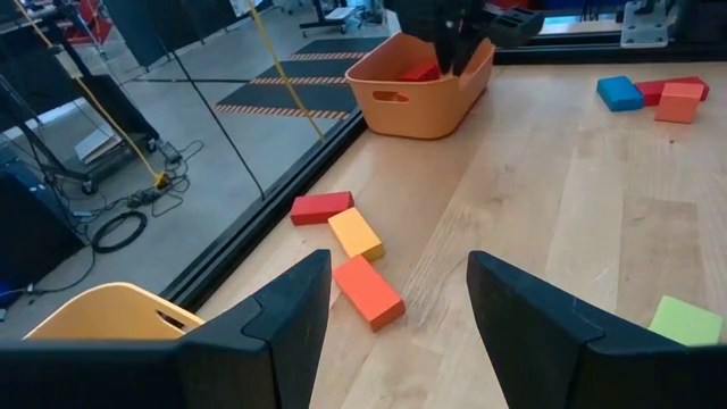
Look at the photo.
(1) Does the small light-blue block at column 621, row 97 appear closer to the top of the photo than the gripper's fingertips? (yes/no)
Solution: yes
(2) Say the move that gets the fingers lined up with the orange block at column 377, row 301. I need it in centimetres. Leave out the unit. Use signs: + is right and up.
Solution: (-0.2, -9.9)
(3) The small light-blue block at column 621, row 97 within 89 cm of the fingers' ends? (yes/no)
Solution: yes
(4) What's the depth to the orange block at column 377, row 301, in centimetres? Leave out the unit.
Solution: 26.7
